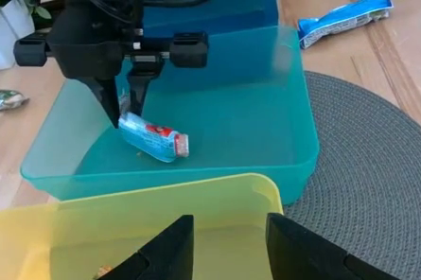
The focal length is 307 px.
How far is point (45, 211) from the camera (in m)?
0.254
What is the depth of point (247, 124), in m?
0.339
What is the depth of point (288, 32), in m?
0.318
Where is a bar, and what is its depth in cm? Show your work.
Location: (154, 140)
Edges: (118, 125), (188, 154)
Size in pixels = √((188 − 118)² + (154 − 125)²) = 76 px
Physical size ≈ 8.0 cm
Distance = focal length × physical size / size in pixels = 307 × 8.0 / 76 = 32.3 cm
